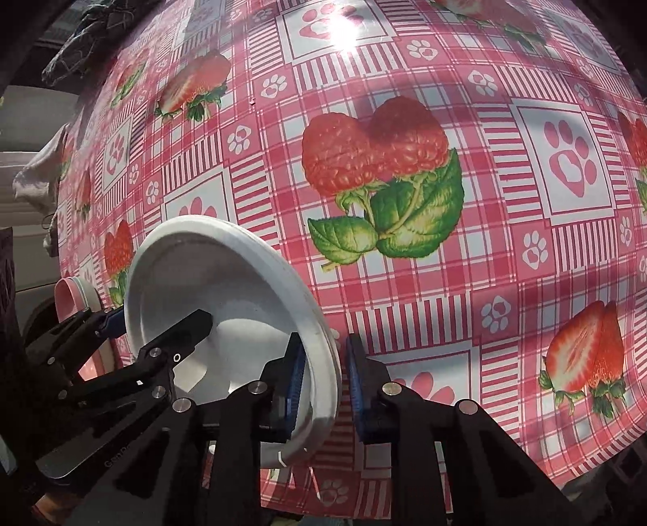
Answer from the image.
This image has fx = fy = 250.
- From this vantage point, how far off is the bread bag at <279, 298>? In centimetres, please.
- I don't see the bread bag anywhere in the frame.
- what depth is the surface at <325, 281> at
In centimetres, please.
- Somewhere near 13.2 cm.
